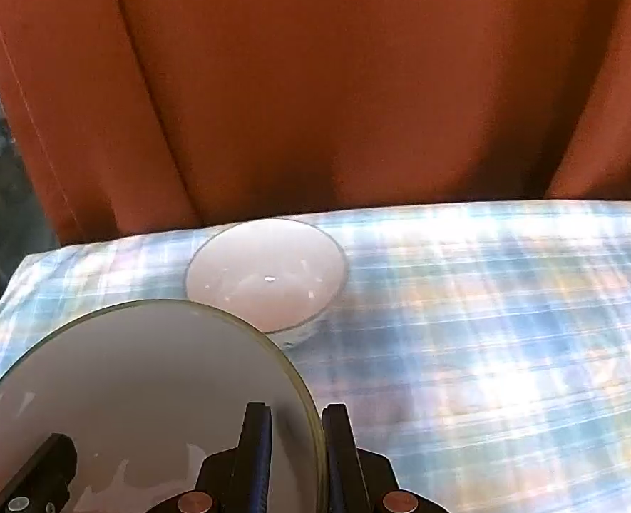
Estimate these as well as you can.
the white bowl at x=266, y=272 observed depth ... 38.5 cm
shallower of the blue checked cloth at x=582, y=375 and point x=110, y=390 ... point x=110, y=390
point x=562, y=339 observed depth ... 36.1 cm
